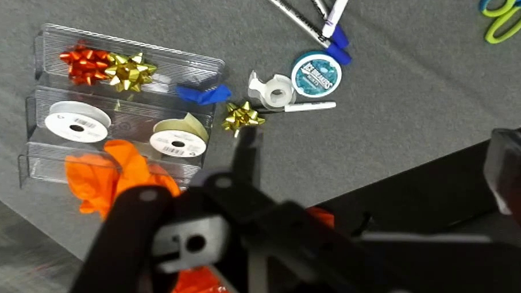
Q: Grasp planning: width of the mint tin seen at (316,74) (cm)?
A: 7.8 cm
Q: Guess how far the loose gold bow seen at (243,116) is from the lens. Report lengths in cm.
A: 68.2 cm
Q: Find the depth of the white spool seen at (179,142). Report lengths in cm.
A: 62.7 cm
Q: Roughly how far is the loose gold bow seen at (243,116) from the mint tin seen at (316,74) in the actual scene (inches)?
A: 5.5 in
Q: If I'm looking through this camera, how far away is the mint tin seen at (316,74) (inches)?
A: 25.6 in
